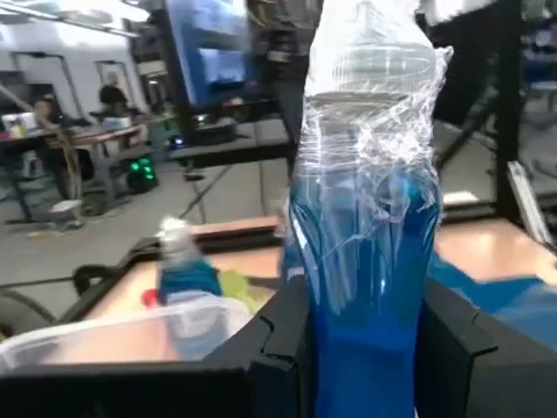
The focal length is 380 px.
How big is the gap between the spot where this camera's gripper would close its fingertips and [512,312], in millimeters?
402

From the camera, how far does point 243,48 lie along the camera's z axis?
1.425 m

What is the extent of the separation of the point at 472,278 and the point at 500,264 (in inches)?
2.36

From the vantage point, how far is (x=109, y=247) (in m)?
3.312

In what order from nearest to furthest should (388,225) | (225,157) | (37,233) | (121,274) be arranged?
1. (388,225)
2. (121,274)
3. (225,157)
4. (37,233)

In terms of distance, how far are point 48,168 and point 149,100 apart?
5.345 feet

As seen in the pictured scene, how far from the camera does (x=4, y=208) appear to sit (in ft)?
14.887

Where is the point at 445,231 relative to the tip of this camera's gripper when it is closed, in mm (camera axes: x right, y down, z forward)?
(283, 21, 552)

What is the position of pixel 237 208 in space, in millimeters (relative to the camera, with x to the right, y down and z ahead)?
(-350, -5, 3342)

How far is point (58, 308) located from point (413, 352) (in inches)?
111.98

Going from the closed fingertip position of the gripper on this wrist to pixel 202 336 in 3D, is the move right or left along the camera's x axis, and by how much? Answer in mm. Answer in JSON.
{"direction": "left", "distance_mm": 76}

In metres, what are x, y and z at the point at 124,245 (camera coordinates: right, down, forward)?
(-1.288, 0.309, 3.307)

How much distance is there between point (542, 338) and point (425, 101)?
0.399 meters

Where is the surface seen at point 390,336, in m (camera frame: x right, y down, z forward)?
(0.025, 0.028, 0.080)

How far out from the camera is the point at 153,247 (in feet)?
2.552

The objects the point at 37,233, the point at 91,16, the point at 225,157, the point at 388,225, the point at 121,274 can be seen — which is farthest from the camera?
the point at 91,16

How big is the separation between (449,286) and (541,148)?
4369 mm

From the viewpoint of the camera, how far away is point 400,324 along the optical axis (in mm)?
80

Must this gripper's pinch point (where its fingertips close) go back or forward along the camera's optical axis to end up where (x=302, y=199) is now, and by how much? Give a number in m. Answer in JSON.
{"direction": "back", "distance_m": 0.023}

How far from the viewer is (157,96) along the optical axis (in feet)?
17.350

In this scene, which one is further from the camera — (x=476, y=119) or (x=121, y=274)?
(x=121, y=274)

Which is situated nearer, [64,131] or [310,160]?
[310,160]

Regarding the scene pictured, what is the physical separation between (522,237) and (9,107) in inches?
189.73

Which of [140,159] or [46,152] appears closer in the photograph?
[46,152]

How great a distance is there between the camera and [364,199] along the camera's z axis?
80 mm

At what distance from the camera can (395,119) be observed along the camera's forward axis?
0.085 metres

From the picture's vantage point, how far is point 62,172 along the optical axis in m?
4.224
